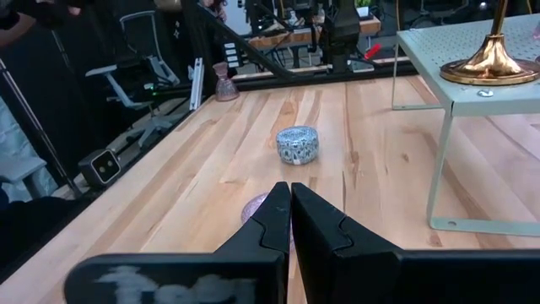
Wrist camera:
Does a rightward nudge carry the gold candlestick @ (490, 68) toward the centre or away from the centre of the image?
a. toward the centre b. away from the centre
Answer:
b
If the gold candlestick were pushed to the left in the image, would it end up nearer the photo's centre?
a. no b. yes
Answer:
b
